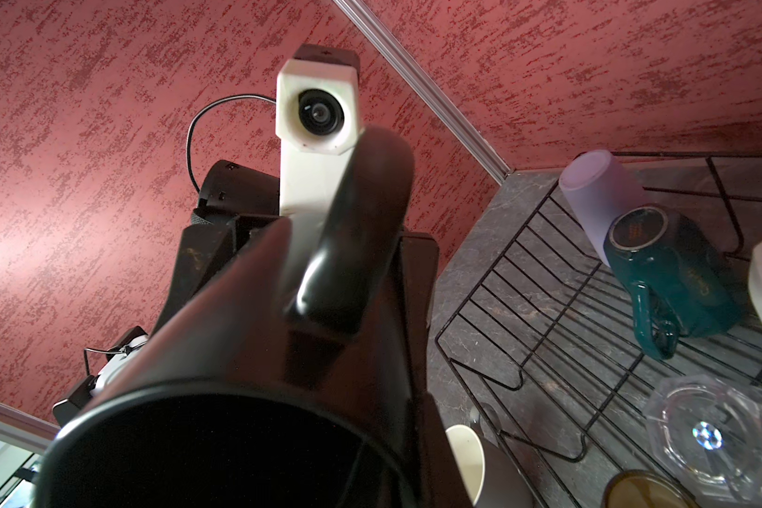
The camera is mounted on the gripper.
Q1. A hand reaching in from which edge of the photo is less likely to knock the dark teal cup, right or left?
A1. Left

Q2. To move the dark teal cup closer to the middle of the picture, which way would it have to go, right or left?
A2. Left

